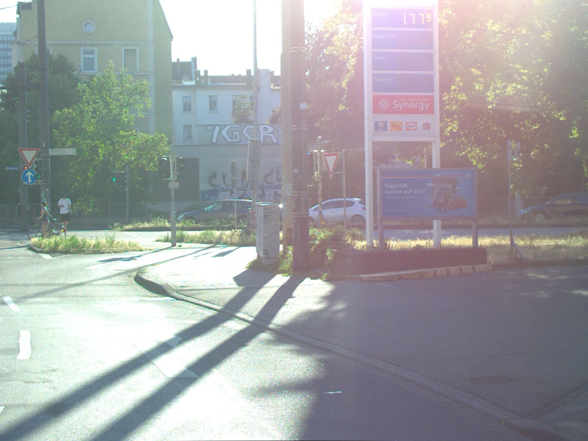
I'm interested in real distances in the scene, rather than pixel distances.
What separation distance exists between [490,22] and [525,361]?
2396 centimetres

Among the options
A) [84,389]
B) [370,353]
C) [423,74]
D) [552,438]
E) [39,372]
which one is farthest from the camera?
[423,74]

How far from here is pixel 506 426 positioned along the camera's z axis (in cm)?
903

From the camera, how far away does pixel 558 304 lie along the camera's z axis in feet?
54.2

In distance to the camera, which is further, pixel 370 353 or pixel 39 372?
pixel 370 353

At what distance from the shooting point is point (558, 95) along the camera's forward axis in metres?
33.9

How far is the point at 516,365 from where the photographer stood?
38.9 feet

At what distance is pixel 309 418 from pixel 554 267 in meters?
15.2

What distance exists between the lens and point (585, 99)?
36.5m

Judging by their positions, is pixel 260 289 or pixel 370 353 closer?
pixel 370 353

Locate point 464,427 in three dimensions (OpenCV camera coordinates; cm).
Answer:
(121, 146, 897)

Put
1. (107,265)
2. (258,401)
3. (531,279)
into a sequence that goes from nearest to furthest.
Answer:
(258,401), (531,279), (107,265)

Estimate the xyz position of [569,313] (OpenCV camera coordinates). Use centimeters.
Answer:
(336, 112, 1543)

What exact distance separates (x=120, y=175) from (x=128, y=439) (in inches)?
2652

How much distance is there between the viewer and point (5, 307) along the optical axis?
1962 cm

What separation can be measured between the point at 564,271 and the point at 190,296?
6.63m

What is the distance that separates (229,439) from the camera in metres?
8.43

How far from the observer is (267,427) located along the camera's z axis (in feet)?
28.8

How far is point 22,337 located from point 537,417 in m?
7.74

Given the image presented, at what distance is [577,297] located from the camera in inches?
695

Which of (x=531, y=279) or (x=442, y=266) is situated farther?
(x=442, y=266)

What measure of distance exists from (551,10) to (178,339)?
89.2 ft

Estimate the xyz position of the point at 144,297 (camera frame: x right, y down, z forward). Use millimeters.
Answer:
(-2646, 1354, 22298)
